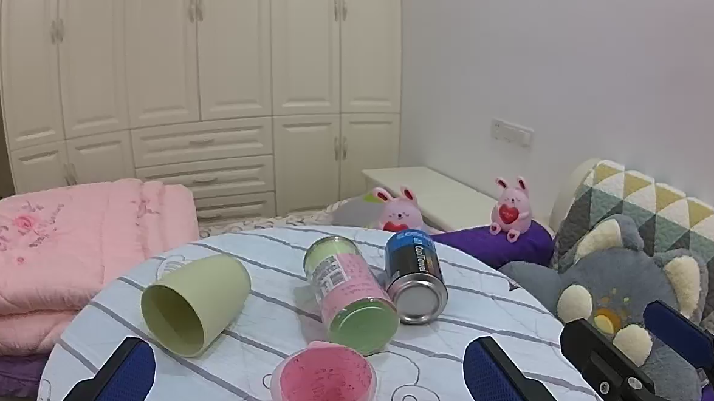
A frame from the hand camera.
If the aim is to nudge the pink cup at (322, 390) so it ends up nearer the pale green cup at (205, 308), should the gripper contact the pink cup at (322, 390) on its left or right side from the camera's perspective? right
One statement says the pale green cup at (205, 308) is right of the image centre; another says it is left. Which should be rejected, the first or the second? the first
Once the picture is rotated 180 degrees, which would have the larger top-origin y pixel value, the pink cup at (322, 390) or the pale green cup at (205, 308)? the pale green cup
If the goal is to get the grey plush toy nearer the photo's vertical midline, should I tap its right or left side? right
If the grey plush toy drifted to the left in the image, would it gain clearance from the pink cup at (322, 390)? no
